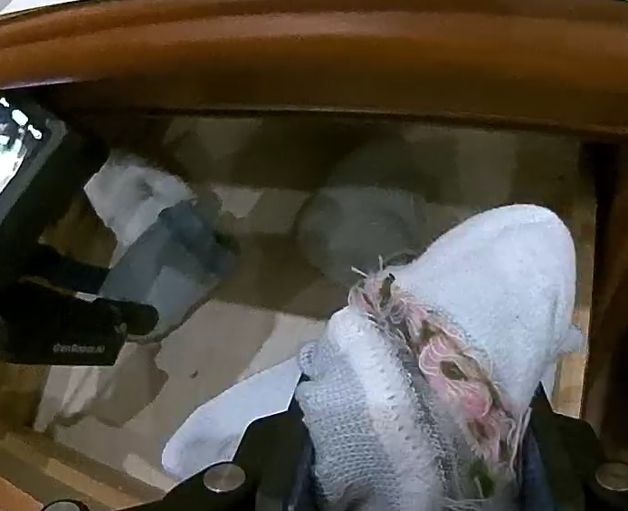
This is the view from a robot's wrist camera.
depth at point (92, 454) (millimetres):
337
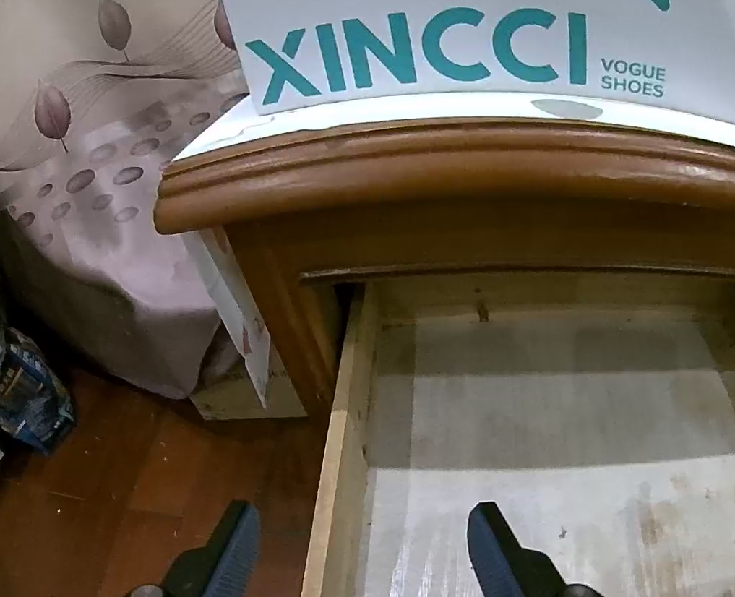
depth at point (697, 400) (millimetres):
279
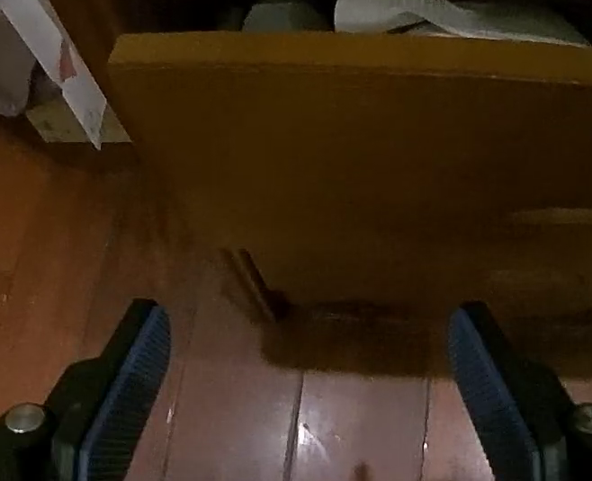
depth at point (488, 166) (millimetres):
194
